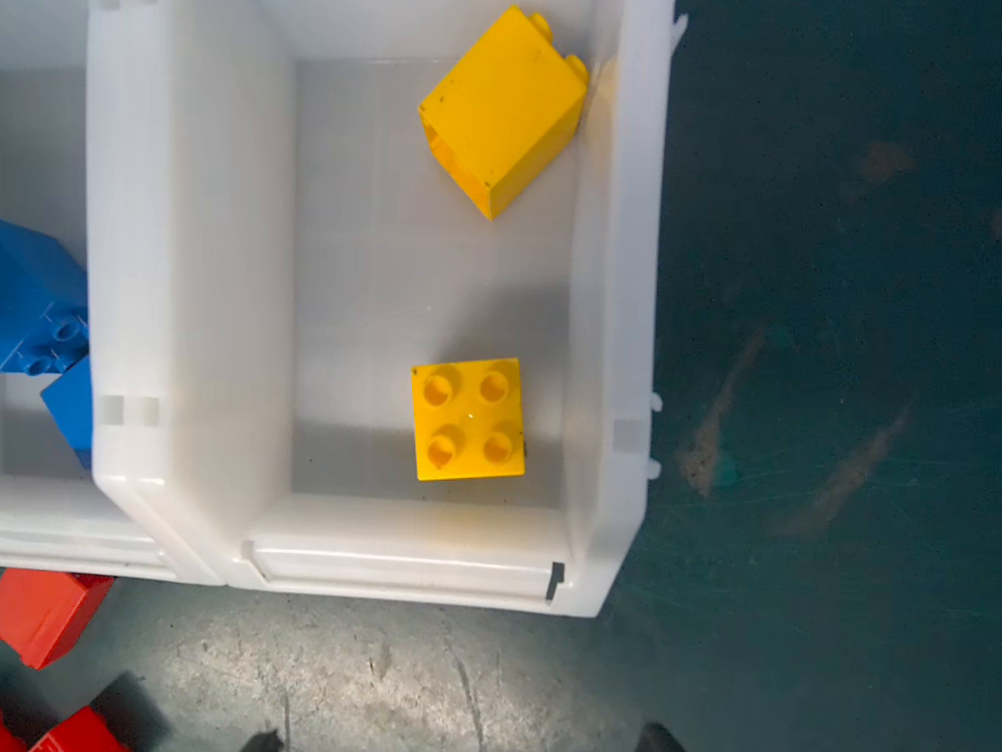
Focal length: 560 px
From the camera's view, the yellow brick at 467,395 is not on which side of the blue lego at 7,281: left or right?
left

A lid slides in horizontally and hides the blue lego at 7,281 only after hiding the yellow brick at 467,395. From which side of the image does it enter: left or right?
right

